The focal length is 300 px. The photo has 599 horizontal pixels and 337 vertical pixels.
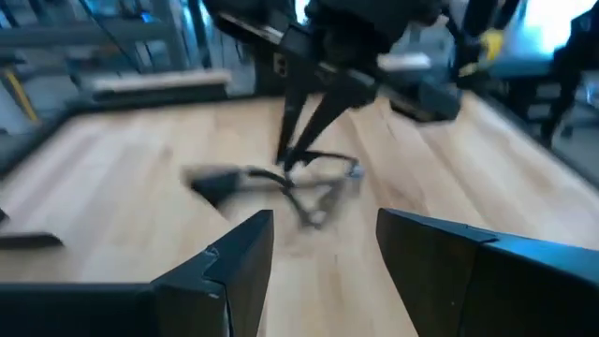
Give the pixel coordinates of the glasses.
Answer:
(299, 187)

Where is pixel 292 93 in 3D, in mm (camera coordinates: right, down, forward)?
(-6, -54, 208)

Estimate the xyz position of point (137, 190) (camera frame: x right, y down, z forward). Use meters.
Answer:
(-0.207, 0.024, 0.379)

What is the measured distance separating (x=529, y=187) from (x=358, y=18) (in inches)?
11.77

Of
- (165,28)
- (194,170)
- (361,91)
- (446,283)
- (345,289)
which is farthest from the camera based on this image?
(165,28)

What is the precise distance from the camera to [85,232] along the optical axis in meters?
0.326

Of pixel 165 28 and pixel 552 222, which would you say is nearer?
pixel 552 222

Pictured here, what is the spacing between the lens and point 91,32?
1788 mm

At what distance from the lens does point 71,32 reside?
178.2 centimetres

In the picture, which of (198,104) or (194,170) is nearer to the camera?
(194,170)

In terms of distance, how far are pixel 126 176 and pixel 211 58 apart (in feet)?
8.048

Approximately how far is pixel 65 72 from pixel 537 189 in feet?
8.723

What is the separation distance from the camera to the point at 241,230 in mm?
85

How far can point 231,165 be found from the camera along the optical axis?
1.348 ft

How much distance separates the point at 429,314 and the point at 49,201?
17.81 inches

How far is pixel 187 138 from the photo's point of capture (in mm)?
474

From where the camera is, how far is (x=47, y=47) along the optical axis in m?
1.825

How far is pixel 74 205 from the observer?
36.3 cm
